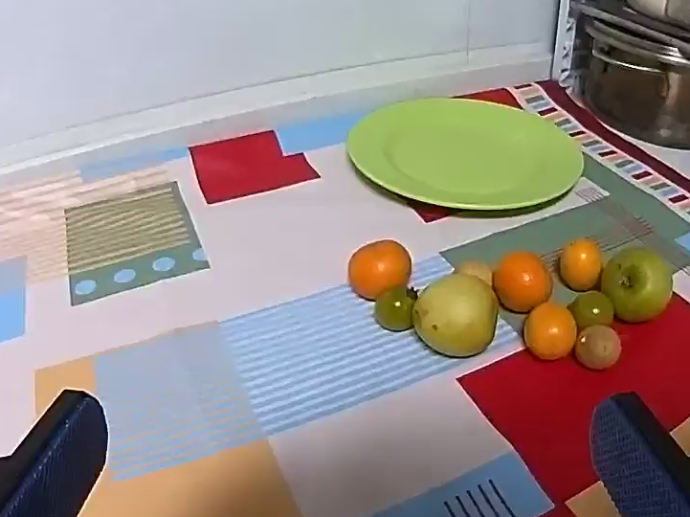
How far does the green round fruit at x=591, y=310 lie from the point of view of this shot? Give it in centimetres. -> around 34.2 cm
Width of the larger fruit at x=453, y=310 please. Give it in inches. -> around 1.9 in
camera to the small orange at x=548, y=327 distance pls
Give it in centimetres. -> around 32.8 cm
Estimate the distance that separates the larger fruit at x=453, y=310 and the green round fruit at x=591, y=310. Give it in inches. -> around 3.7 in
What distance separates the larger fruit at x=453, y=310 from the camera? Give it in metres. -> around 0.325 m
